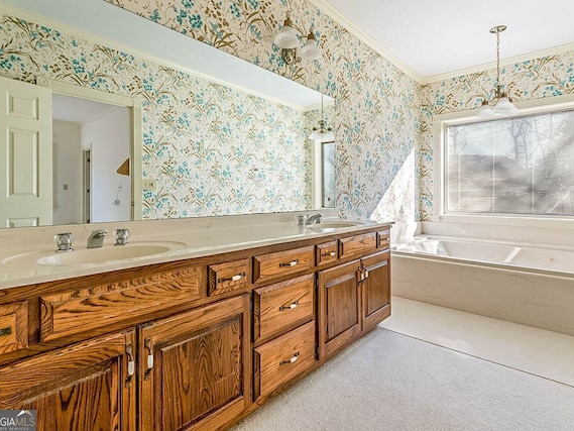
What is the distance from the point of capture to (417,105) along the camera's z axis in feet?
12.7

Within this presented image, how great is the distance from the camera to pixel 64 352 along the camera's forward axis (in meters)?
0.88

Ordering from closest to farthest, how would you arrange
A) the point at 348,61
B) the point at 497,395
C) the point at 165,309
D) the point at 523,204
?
the point at 165,309 < the point at 497,395 < the point at 348,61 < the point at 523,204

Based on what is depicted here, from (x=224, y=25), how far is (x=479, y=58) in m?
2.81

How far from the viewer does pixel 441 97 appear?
377 cm

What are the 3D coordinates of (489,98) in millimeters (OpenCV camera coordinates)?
(2205, -1271, 3400)

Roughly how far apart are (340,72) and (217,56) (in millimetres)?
1243

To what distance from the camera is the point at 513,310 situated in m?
2.44

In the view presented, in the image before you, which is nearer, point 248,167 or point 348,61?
point 248,167

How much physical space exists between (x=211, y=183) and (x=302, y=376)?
1.18 meters

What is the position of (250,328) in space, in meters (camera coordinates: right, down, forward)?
(-0.15, 0.48, 1.36)

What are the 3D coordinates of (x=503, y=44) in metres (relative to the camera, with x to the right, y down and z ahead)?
(2.05, -1.61, 2.95)

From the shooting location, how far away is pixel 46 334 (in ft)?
2.78

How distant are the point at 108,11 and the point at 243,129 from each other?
2.72 feet

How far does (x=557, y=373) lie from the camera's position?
5.77ft

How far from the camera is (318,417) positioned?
147 cm

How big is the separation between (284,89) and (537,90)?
271cm

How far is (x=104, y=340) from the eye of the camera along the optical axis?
946 mm

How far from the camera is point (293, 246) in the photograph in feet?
5.07

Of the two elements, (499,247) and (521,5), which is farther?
(499,247)

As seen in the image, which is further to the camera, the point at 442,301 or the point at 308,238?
the point at 442,301

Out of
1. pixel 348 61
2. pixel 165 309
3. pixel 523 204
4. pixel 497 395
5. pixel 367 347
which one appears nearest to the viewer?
pixel 165 309

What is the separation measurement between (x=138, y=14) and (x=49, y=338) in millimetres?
1406
